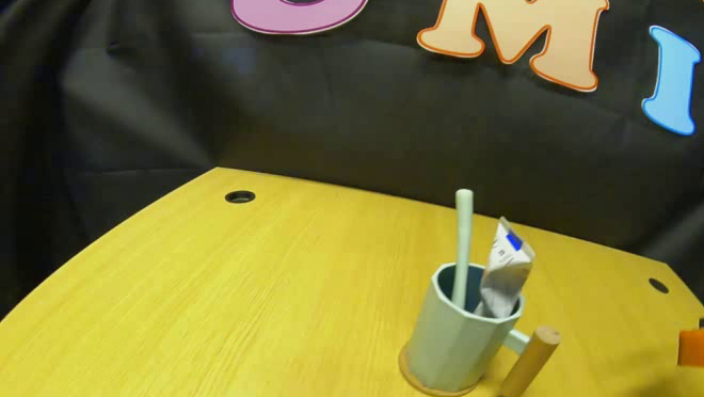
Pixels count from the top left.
The camera's distance to the point at (124, 184) comes out to 25 in.
In this image, the depth of the point at (494, 185) is roughly 24 in.
The estimated distance from the point at (494, 185) to the point at (197, 217) is 21 in.
The z-distance from the camera to the point at (376, 241) is 19 in.
